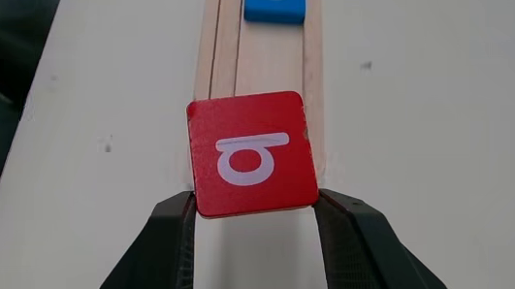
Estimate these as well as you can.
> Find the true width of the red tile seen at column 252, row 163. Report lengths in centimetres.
3.1 cm wide.
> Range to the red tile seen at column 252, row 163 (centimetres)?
Looks like 9.8 cm.
